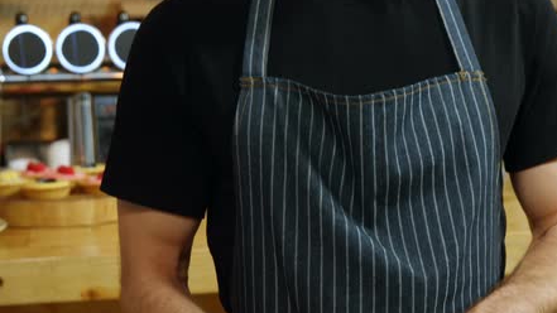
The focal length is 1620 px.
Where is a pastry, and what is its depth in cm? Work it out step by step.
Location: (47, 189)
Opposite edges: (20, 189), (71, 188)
Apparent span = sqrt((71 - 20)^2 + (189 - 188)^2) = 51 px
True span: about 8.3 cm
Depth = focal length * true span / apparent span = 1620 * 8.3 / 51 = 263.6 cm
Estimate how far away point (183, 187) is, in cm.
190.2
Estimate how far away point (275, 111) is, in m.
1.90
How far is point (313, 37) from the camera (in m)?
1.90
